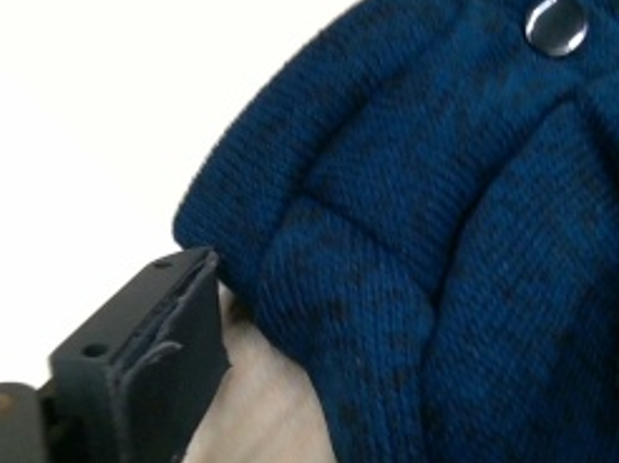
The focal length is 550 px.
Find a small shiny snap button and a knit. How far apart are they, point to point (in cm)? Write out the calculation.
Small shiny snap button: at (557, 23), depth ≈ 10.4 cm
Knit: at (544, 267), depth ≈ 8.8 cm
Gap across the image ≈ 4.7 cm
Depth gap = 10.4 - 8.8 = 1.6 cm
Distance = √(gap across the image² + depth gap²) = √(4.7² + 1.6²) = 5.0 cm
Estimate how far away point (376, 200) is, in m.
0.092
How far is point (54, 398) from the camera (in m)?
0.065
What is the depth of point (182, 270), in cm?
8.5
